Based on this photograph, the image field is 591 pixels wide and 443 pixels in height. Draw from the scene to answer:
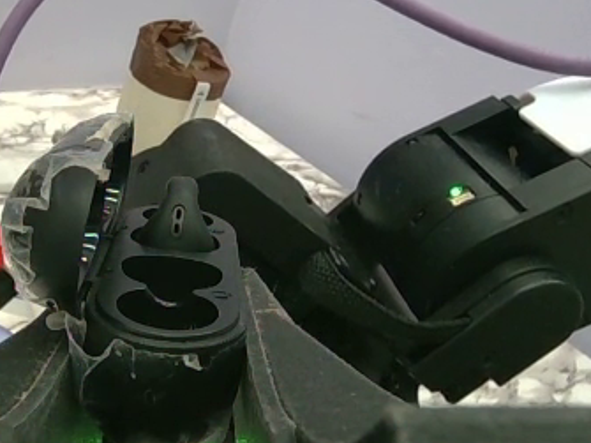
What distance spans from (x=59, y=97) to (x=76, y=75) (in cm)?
5.3

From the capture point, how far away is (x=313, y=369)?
0.291ft

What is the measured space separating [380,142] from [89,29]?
0.399 meters

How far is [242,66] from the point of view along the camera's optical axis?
1.030 m

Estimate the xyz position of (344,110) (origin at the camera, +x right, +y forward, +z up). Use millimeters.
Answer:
(63, 936, 149)

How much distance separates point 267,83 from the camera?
3.308 feet

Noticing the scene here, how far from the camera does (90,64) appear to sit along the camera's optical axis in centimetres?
86.9

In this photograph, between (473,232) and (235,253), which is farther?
(473,232)

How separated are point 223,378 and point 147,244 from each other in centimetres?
3.7

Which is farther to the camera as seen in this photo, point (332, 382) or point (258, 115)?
point (258, 115)

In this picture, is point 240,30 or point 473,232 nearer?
point 473,232

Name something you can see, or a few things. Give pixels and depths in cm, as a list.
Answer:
- black charging case (161, 279): 11.4 cm

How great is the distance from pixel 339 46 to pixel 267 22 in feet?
0.424

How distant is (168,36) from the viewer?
0.730m

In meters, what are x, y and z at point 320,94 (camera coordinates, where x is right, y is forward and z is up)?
(0.032, 0.956, 0.174)

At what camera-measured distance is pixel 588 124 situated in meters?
0.239

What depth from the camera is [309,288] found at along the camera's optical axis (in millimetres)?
218

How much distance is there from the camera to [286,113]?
99.7 centimetres
